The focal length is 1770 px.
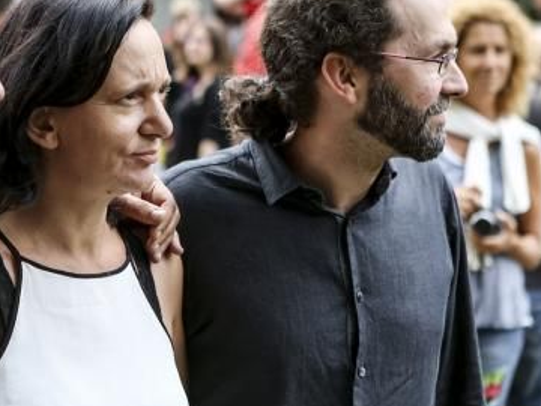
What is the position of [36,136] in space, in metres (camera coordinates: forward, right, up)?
(2.71, -0.36, 0.10)

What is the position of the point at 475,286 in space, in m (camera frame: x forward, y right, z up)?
(5.93, 0.67, -0.28)

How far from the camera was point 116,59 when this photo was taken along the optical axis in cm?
271

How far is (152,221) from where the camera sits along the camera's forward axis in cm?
288

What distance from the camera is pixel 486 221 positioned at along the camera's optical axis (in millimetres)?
5809

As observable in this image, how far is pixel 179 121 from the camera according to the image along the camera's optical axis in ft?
30.1

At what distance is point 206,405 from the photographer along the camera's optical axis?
299 centimetres

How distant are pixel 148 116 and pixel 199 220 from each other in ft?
1.15

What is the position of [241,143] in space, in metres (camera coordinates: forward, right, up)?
(3.32, -0.06, 0.11)

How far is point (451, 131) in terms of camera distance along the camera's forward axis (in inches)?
237

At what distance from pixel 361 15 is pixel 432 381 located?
0.65m

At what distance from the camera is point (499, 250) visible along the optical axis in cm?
597

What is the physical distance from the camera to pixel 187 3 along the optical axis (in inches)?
445

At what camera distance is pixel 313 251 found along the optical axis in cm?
304

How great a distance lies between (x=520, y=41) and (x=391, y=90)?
3.13m

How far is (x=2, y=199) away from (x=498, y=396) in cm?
359
